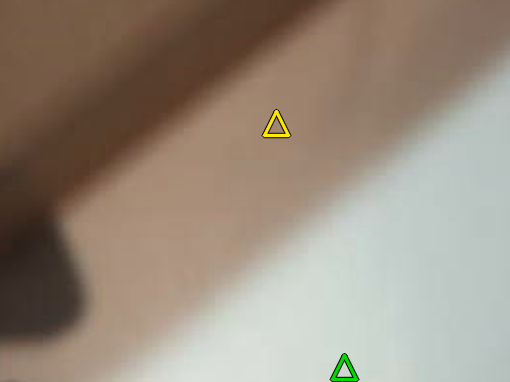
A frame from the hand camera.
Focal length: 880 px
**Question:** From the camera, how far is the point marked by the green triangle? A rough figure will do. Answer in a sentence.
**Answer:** I'd estimate 173 mm.

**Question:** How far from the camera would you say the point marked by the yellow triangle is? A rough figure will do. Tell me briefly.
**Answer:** 177 mm, roughly.

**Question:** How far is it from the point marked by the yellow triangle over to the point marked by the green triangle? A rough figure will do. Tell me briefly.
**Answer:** Looks like 50 mm.

